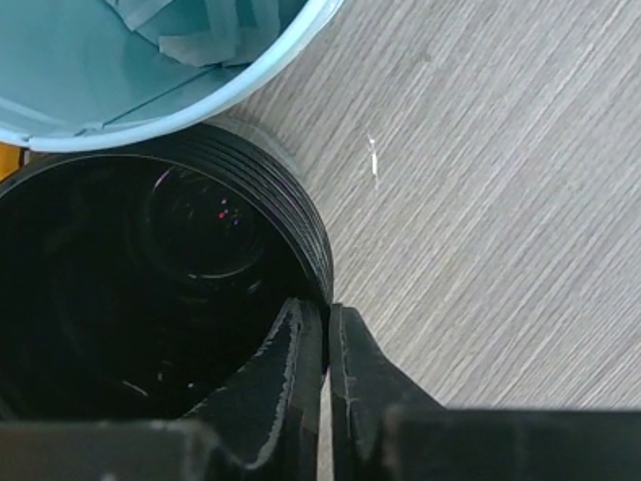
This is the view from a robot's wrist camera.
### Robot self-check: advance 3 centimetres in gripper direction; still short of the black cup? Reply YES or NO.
YES

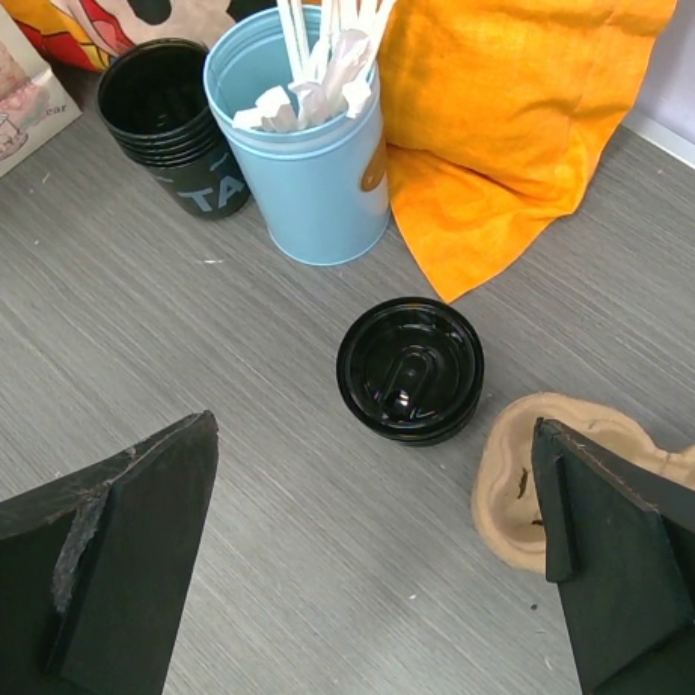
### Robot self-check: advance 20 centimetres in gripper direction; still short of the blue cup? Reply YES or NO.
YES

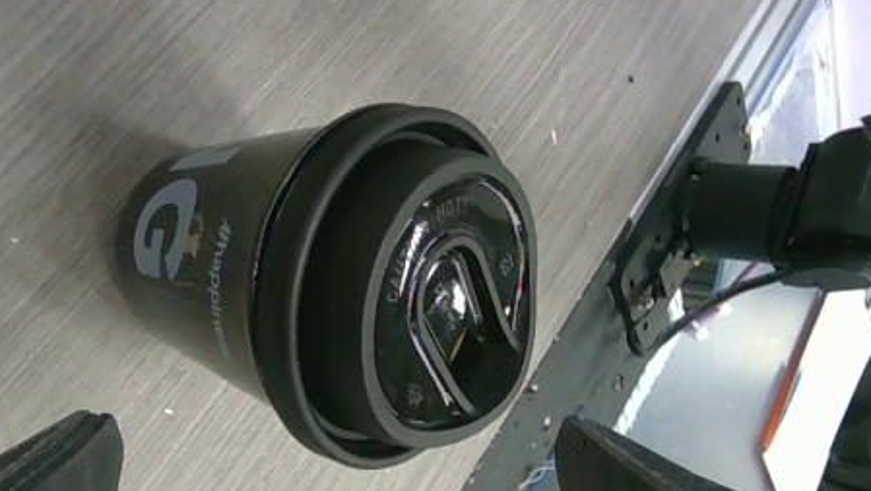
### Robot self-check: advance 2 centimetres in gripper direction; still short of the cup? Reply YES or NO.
YES

